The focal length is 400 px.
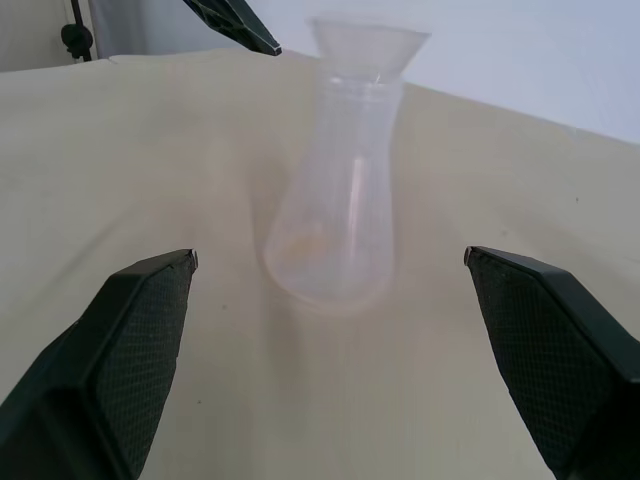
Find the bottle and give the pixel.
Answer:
[333,224]

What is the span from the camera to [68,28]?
911 millimetres

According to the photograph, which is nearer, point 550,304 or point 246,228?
point 550,304

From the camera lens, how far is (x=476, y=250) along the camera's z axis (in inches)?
3.86

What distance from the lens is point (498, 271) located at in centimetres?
8.6

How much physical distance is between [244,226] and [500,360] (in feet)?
0.75

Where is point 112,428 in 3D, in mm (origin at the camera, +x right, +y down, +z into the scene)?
(-31, 29, 59)

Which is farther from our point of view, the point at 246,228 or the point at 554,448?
the point at 246,228

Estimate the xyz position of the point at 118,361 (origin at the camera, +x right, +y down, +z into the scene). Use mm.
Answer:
(-31, 19, 61)

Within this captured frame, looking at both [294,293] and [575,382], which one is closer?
[575,382]

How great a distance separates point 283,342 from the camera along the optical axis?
0.22m

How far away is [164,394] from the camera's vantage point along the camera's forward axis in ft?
0.26

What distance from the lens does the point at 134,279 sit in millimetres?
72

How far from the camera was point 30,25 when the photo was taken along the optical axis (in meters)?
0.87

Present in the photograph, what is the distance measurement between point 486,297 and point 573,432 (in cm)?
3.4

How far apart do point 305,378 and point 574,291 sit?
0.505 feet

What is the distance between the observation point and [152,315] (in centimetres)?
7.3
